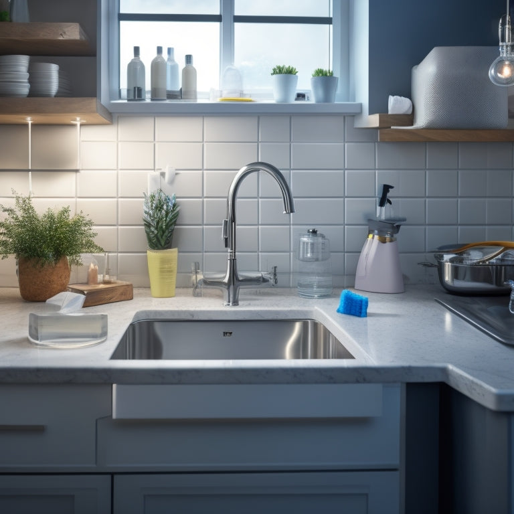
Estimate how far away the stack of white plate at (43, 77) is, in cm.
177.5
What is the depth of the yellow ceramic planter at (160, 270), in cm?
189.4
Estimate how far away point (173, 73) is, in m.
2.037
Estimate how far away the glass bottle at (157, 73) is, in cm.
199.7
